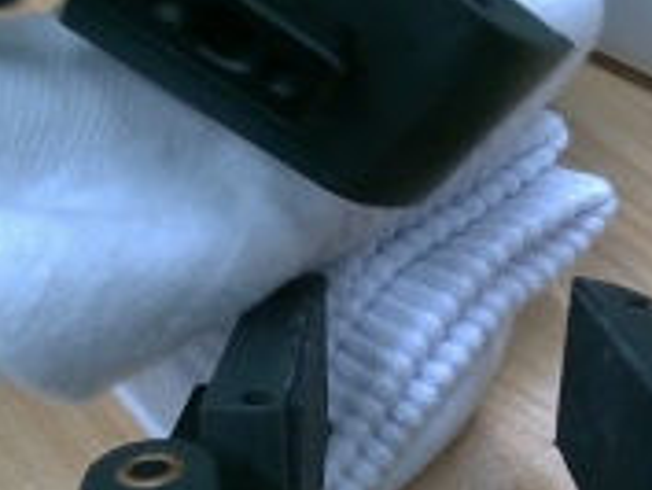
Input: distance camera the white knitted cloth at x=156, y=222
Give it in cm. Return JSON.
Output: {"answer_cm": 8.3}
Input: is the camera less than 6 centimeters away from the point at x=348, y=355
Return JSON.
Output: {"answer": false}
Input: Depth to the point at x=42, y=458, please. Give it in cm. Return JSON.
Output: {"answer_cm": 13.4}
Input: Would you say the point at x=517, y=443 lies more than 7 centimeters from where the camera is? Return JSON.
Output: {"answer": true}
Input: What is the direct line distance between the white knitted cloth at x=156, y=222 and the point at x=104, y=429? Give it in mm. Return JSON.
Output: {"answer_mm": 65}
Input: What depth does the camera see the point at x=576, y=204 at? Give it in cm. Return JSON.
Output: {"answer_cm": 11.5}
